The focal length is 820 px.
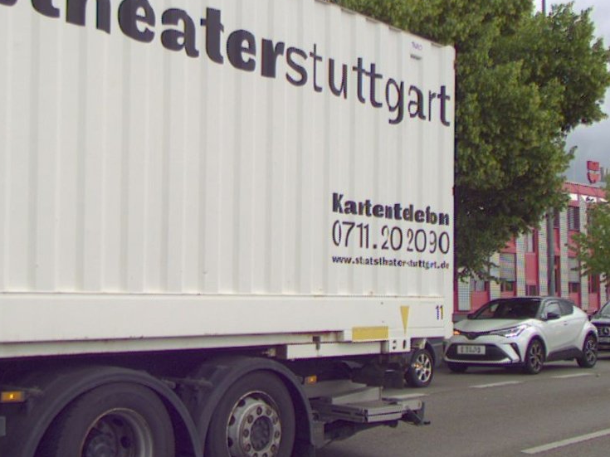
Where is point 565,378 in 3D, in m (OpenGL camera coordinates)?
(4.31, -2.47, -14.89)

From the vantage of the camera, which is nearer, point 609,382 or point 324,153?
point 324,153

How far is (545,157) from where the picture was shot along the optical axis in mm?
18933

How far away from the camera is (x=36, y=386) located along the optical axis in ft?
15.2

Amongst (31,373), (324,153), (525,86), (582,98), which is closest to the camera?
(31,373)

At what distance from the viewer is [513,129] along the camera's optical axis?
1836cm

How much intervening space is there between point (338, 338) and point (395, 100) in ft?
6.59

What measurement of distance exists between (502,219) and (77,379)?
17.9 meters

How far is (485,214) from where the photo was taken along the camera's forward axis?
21.9m

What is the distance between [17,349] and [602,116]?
18844mm

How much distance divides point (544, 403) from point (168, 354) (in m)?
6.71

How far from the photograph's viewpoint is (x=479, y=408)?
35.6 ft

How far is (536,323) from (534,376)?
7.13ft

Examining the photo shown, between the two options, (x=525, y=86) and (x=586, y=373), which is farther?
(x=525, y=86)

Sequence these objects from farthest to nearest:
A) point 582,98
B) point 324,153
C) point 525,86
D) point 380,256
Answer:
point 582,98 → point 525,86 → point 380,256 → point 324,153

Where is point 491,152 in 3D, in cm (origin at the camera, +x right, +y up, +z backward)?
(368, 147, -1785)

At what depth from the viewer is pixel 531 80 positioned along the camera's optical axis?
58.9 ft

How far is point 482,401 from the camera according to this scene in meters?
11.4

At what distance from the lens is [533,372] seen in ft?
53.7

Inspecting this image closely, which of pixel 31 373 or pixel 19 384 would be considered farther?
pixel 31 373

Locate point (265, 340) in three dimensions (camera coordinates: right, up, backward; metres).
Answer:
(-0.29, -0.79, -6.04)

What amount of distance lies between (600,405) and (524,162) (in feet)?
25.7

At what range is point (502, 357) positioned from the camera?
16632mm
